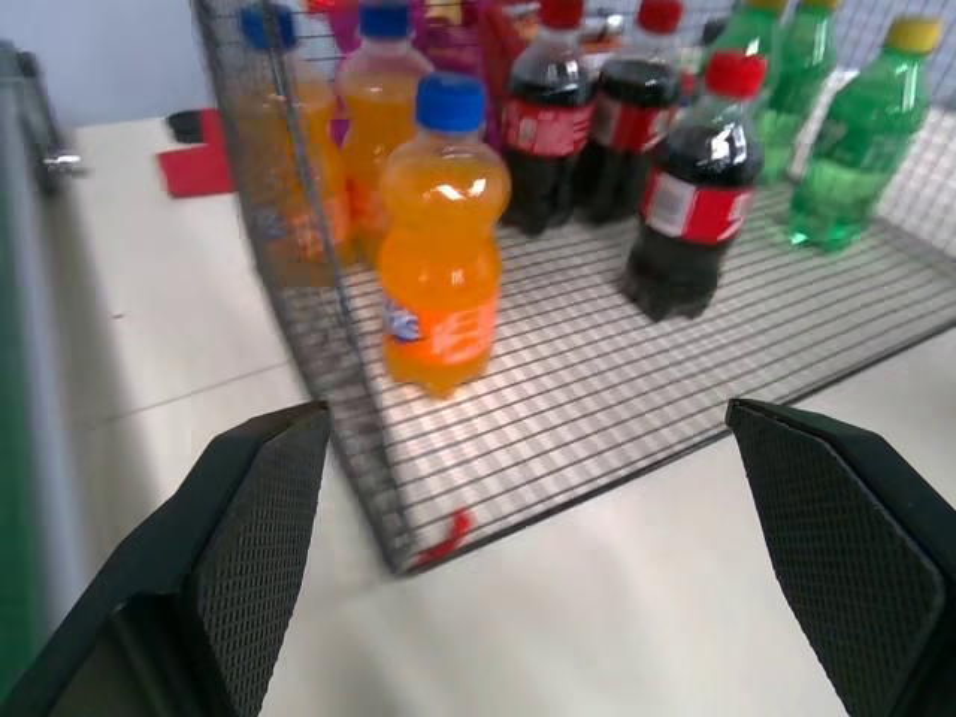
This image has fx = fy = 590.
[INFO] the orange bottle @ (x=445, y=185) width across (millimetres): 47
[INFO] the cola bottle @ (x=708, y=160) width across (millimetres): 57
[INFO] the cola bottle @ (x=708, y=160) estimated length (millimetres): 152
